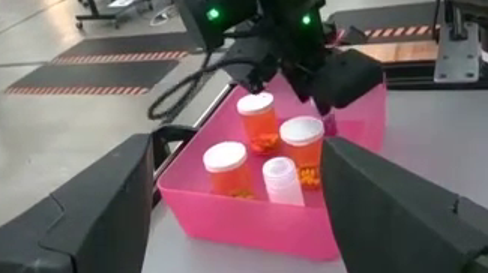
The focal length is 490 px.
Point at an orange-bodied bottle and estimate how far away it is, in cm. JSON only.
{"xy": [225, 156], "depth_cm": 50.1}
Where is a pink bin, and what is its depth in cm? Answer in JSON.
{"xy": [259, 224], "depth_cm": 43.9}
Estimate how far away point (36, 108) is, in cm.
317.9
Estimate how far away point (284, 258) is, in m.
0.44
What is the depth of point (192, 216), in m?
0.48
